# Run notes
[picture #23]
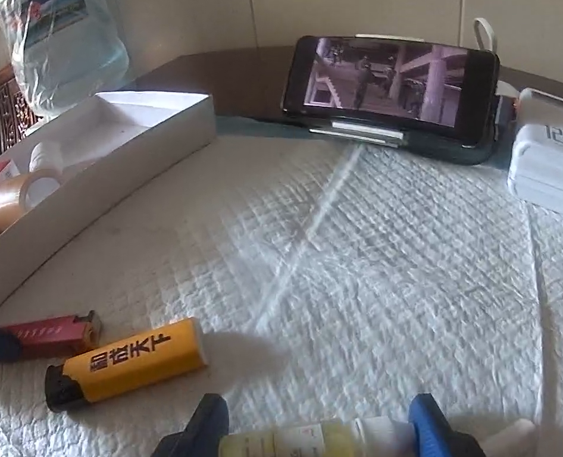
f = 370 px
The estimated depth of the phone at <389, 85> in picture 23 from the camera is 9.5in.
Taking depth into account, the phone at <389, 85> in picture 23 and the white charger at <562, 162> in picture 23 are 5.0in apart.
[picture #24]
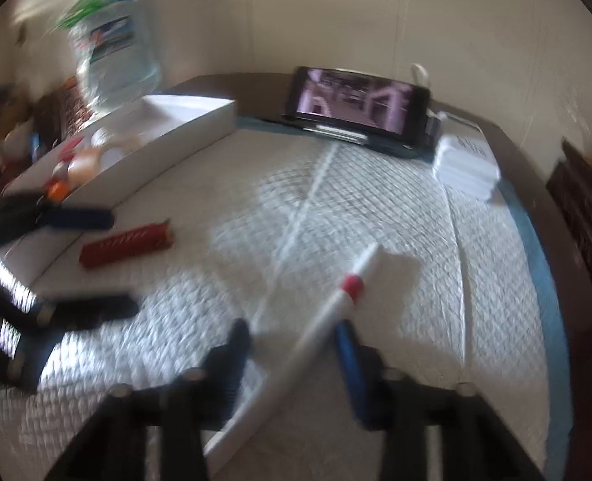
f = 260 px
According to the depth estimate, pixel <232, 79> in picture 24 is 20.8in from the camera.
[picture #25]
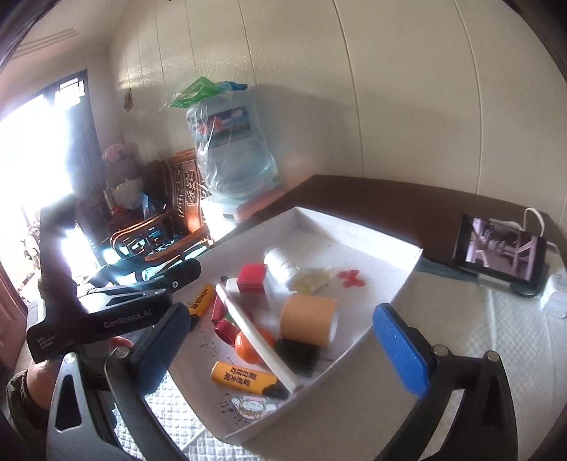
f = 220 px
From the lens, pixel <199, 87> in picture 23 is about 18.3in away.
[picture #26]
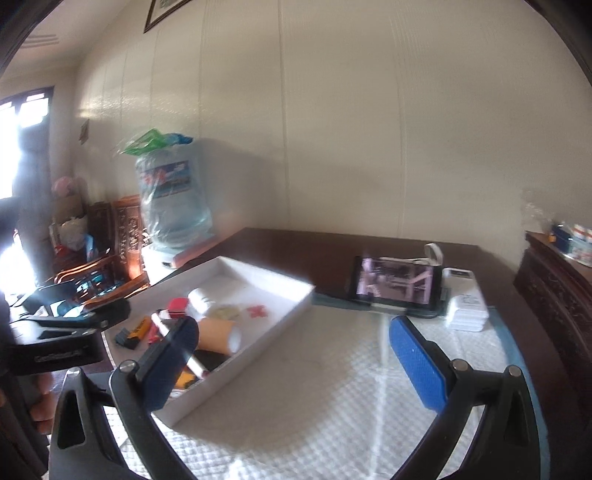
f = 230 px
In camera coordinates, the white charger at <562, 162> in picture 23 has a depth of 6.6in.
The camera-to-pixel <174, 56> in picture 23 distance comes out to 30.8in.
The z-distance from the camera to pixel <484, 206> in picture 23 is 7.7in.
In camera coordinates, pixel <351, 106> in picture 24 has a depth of 9.7in.
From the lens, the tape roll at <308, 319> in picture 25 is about 7.2in away.
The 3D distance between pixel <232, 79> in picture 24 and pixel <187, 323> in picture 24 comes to 23.9in.
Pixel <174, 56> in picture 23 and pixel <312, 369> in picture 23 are 33.4in apart.
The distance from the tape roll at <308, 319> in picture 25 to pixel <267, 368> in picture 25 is 2.7in.
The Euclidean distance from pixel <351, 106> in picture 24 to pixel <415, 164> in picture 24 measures 3.6in.
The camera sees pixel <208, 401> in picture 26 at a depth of 7.9in.
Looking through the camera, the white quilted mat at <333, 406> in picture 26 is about 7.8in away.
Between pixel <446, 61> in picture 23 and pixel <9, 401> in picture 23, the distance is 13.0in.
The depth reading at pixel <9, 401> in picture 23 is 5.3in.
